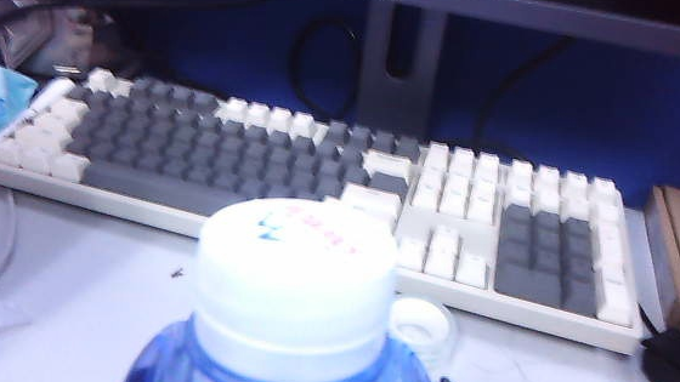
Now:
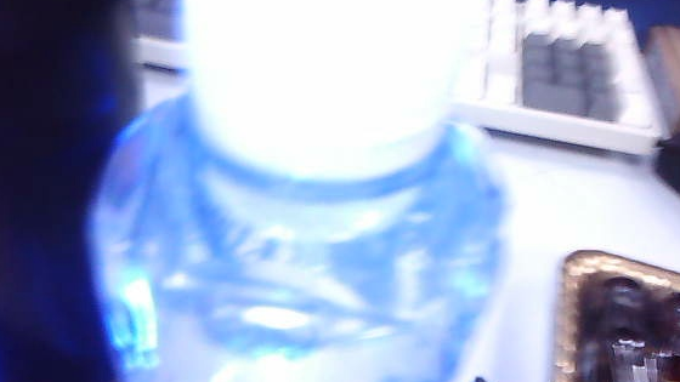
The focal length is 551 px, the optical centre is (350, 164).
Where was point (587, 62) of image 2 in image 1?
[568, 241]
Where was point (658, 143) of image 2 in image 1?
[642, 343]
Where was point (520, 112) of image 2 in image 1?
[491, 297]
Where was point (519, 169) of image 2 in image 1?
[490, 360]
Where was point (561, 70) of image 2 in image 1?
[539, 251]
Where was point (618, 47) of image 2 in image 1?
[602, 226]
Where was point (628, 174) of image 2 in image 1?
[614, 372]
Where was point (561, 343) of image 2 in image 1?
out of view
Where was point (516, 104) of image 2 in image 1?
[487, 290]
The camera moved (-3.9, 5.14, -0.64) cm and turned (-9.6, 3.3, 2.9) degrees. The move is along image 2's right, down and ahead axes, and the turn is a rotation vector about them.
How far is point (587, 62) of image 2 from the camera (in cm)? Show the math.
In image 1: (568, 241)
Lens distortion: small
Without the rotation = (568, 241) rotated by (9.6, -3.3, -2.9) degrees = (532, 138)
Disparity in y = 138 − 62 = 76 px
Pixels from centre = 138 − 164 = -26 px
Depth = (focal length × move down − pixels from centre × move ahead) ÷ disparity = (551 × 5.14 − (-26) × (-0.64)) ÷ 76 = (2832.14 − 16.64) ÷ 76 = 2815.5 ÷ 76 = 37.0 cm
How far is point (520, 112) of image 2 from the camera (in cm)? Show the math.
In image 1: (491, 297)
Lens distortion: small
Without the rotation = (491, 297) rotated by (9.6, -3.3, -2.9) degrees = (459, 195)
Disparity in y = 195 − 112 = 83 px
Pixels from centre = 195 − 164 = 31 px
Depth = (focal length × move down − pixels from centre × move ahead) ÷ disparity = (551 × 5.14 − 31 × (-0.64)) ÷ 83 = (2832.14 − (-19.84)) ÷ 83 = 2851.98 ÷ 83 = 34.4 cm
